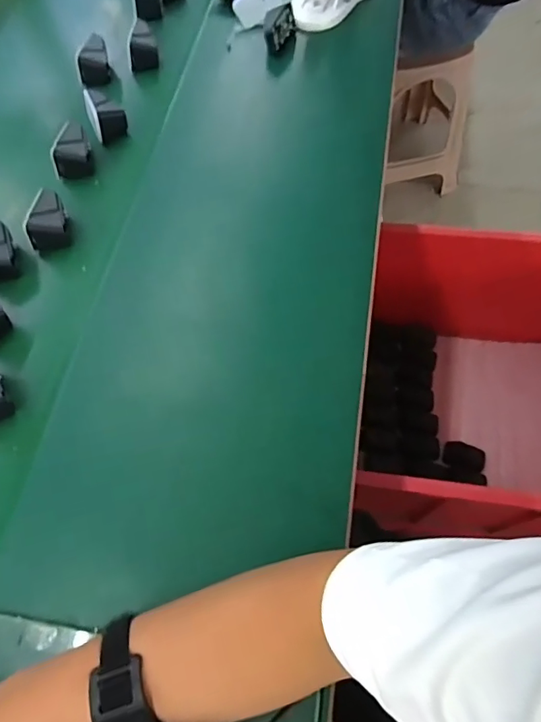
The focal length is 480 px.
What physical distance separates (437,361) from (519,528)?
0.332 metres

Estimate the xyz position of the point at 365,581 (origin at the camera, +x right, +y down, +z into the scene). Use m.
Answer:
(0.059, 0.137, 0.299)

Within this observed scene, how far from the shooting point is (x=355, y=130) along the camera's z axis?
2.084ft

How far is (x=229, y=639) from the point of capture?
0.317m

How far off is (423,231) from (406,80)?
778 mm

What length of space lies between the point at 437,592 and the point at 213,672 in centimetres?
15.6

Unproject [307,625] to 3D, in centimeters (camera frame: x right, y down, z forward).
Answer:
(2.4, 17.3, 31.5)

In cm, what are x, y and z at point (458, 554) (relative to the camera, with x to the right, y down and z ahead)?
(10.5, 10.8, 26.9)

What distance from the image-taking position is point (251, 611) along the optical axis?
0.323m

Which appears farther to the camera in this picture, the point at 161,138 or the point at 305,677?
the point at 161,138

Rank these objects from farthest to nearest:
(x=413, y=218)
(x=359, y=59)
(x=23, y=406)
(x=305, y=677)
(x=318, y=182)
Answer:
(x=413, y=218)
(x=359, y=59)
(x=318, y=182)
(x=23, y=406)
(x=305, y=677)

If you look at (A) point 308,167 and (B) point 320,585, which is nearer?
(B) point 320,585

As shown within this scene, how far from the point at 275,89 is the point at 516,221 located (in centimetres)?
125.1

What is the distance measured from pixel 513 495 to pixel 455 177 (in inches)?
47.57

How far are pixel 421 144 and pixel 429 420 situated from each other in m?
1.190

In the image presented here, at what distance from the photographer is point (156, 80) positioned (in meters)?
0.707

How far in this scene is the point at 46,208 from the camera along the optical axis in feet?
1.817

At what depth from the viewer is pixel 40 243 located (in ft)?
1.853

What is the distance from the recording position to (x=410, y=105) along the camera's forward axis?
1623 millimetres

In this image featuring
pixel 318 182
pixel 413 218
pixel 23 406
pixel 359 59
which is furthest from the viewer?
pixel 413 218

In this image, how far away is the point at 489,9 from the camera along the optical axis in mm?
1027

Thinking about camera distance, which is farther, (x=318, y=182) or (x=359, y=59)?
(x=359, y=59)

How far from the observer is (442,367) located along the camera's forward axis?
0.940 metres
